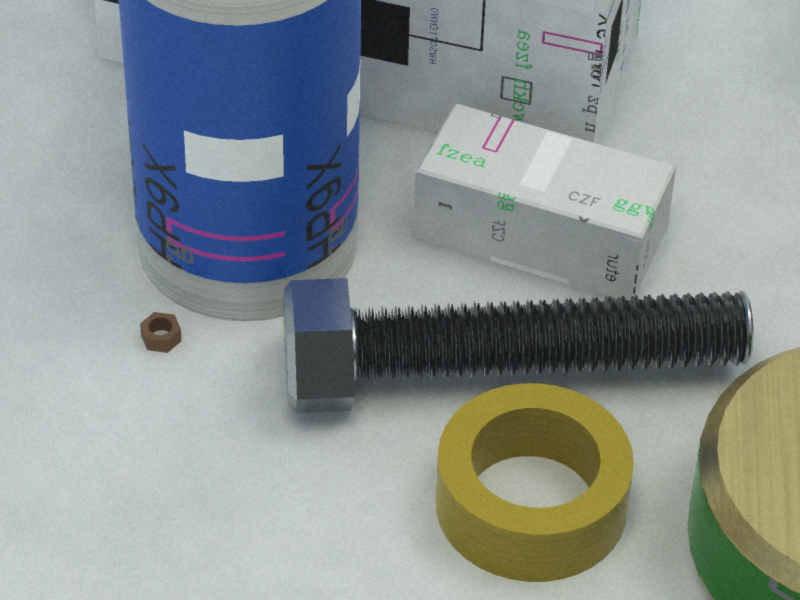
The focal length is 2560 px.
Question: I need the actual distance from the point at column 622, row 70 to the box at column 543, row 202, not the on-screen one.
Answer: The distance is about 9 cm.

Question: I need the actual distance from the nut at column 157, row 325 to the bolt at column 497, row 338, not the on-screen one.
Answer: The distance is about 9 cm.

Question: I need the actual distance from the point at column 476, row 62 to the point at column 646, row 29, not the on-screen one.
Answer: The distance is about 8 cm.

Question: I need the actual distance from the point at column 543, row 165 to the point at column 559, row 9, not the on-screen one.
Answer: The distance is about 4 cm.

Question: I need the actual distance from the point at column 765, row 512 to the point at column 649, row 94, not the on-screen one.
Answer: The distance is about 19 cm.

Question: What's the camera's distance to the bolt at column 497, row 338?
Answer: 66 cm.

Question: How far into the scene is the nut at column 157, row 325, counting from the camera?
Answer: The nut at column 157, row 325 sits about 68 cm away.

